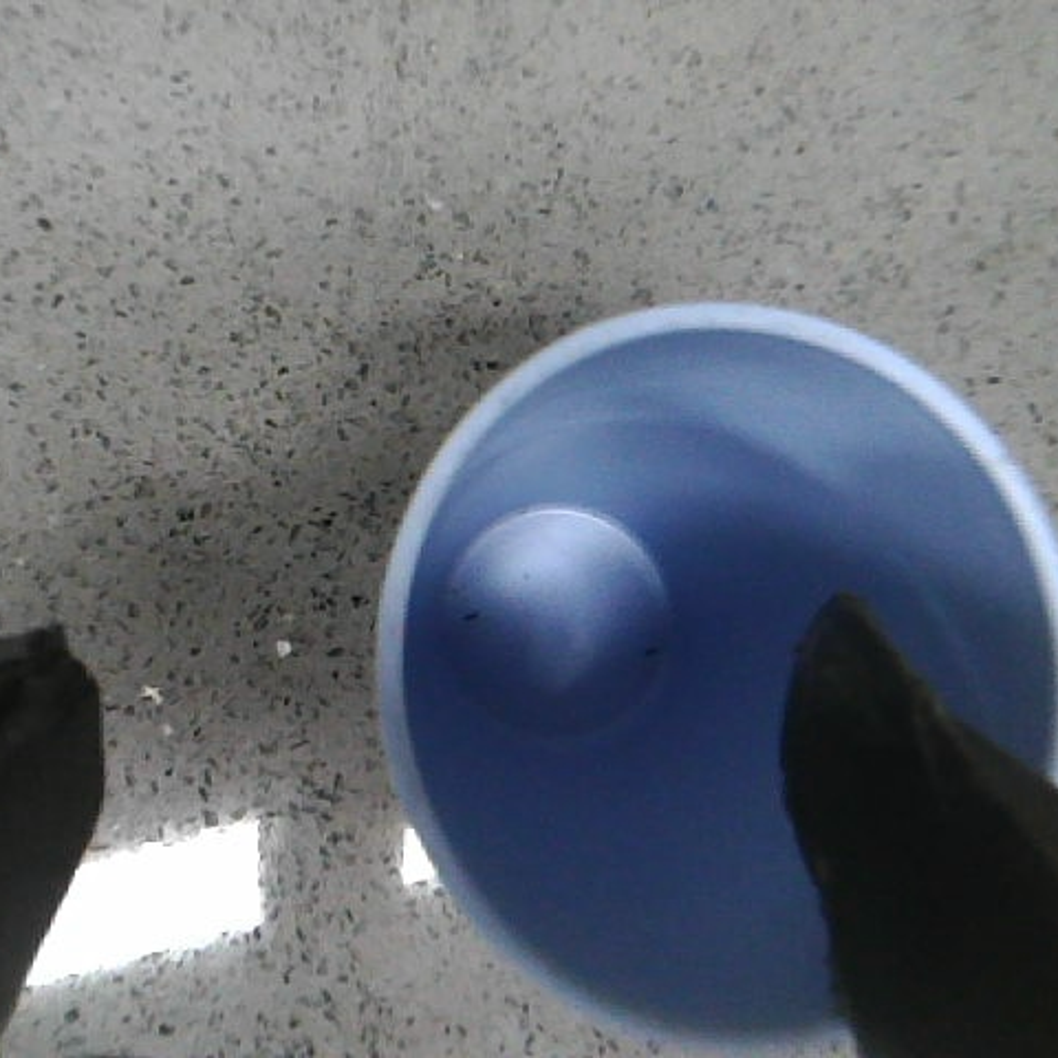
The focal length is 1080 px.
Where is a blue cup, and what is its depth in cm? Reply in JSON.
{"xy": [629, 534], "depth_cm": 22.5}
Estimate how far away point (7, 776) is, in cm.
8.4
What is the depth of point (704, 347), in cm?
13.1
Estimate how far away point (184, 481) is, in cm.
22.1
